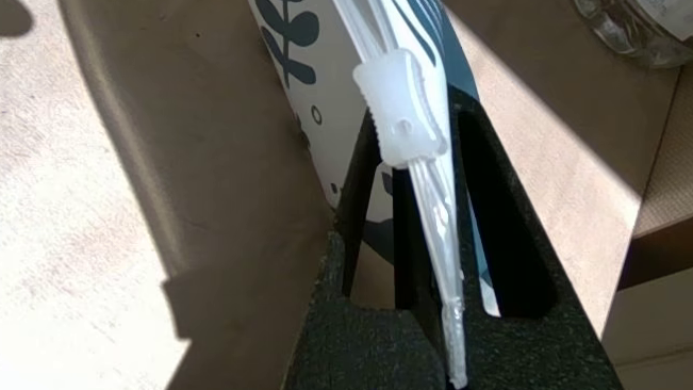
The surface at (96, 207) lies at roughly 137 mm from the camera.
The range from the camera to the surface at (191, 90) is 156 mm.
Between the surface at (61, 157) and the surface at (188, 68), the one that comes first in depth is the surface at (61, 157).
